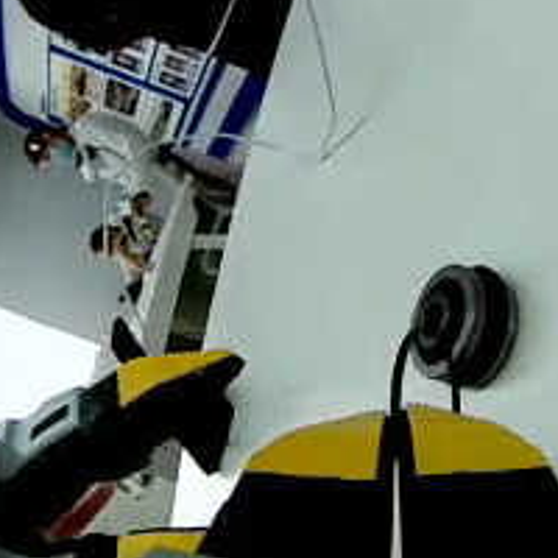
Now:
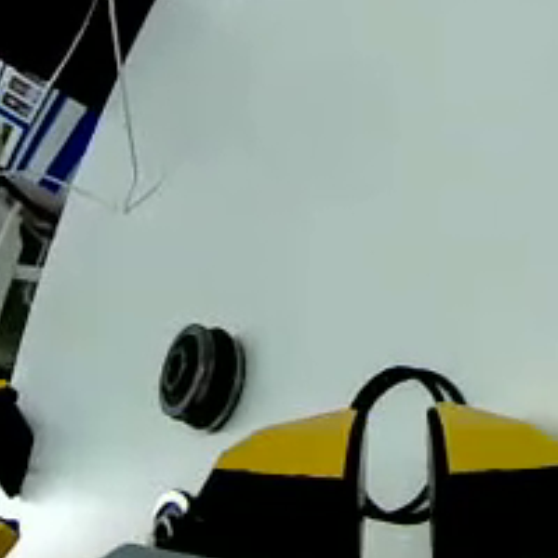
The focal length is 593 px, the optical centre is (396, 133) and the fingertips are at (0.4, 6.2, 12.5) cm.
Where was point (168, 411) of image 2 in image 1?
[425, 371]
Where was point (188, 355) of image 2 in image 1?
[450, 302]
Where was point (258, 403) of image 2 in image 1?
[540, 352]
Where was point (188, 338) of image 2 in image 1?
[446, 283]
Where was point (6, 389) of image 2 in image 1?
[230, 360]
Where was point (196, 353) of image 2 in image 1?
[461, 298]
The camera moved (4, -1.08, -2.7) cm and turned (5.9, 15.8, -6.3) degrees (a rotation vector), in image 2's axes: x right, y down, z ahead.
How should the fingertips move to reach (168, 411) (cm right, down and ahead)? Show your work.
Same point in image 1: (425, 371)
Lens distortion: too large to triangulate
Depth ~ 20.5 cm
Right of the camera ~ -9.1 cm
Down from the camera ~ 11.1 cm
Offset = (right, down, depth) - fingertips = (-9.1, 11.1, 20.5) - (0.4, 6.2, 12.5) = (-9.5, 4.9, 8.0) cm
If I closed now, would that point be between the fingertips? no
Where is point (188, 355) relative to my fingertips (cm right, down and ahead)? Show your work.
Same point in image 1: (450, 302)
Lens distortion: too large to triangulate
Depth ~ 21.1 cm
Right of the camera ~ -8.2 cm
Down from the camera ~ 8.7 cm
Offset = (right, down, depth) - fingertips = (-8.2, 8.7, 21.1) - (0.4, 6.2, 12.5) = (-8.6, 2.5, 8.6) cm
If I closed now, would that point be between the fingertips? no
